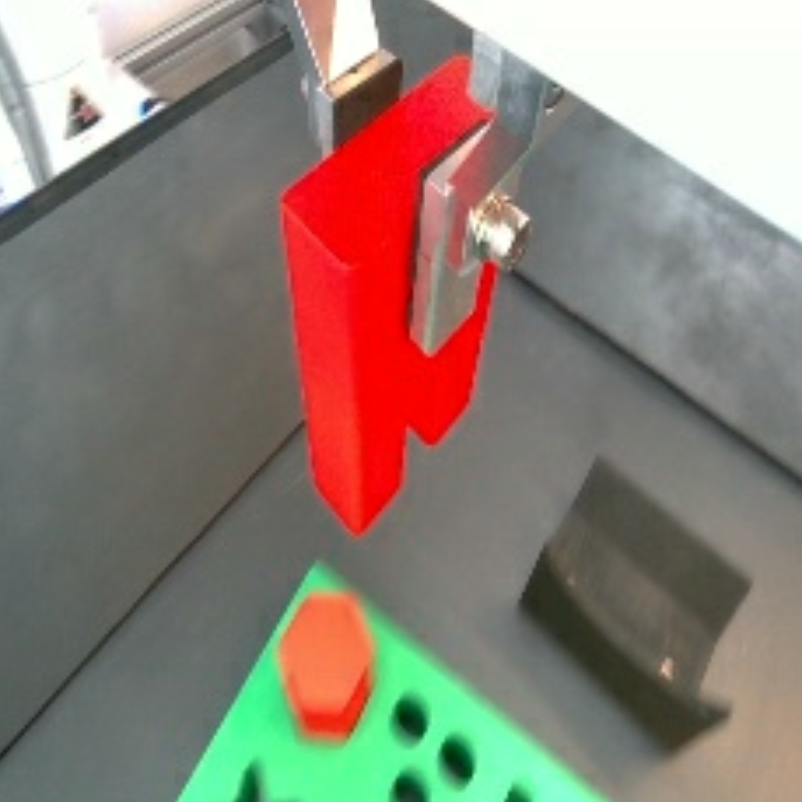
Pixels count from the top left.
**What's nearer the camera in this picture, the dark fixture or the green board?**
green board

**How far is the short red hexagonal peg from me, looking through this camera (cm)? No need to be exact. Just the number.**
29

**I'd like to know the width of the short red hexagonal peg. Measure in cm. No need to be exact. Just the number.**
5

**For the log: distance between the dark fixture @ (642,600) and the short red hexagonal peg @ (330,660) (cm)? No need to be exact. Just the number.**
25

